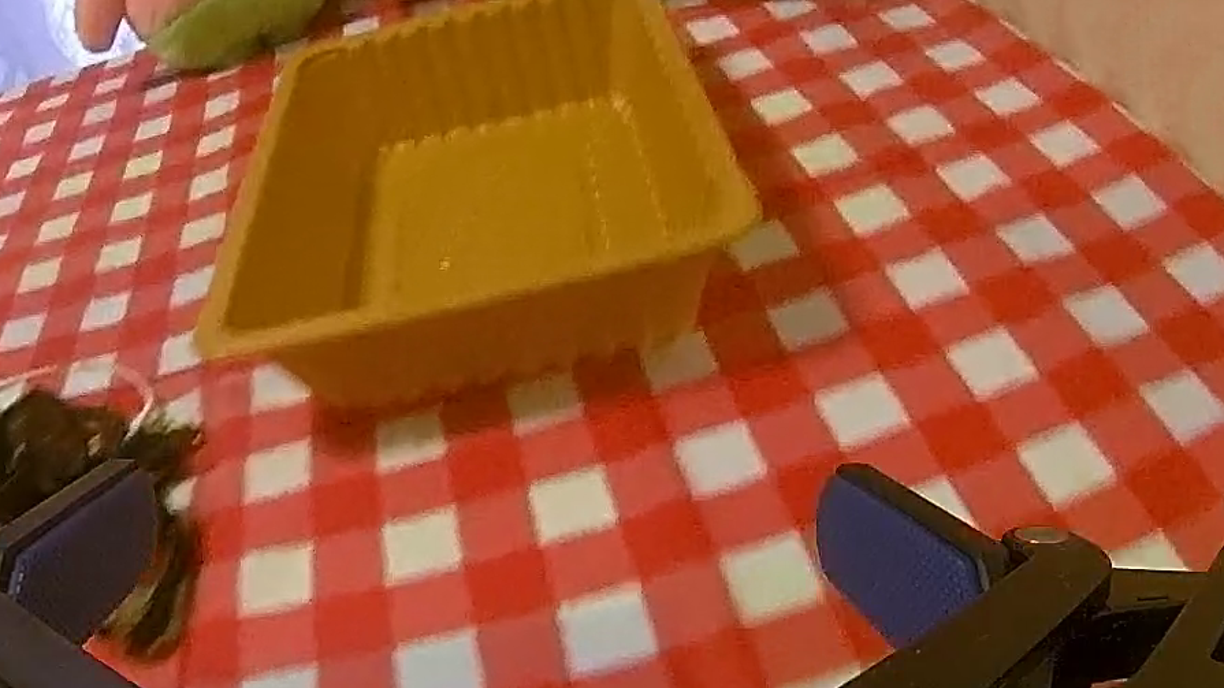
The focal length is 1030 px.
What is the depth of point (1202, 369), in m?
0.300
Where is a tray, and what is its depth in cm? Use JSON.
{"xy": [488, 183], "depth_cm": 52.4}
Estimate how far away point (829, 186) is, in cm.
45.1
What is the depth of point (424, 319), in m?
0.361
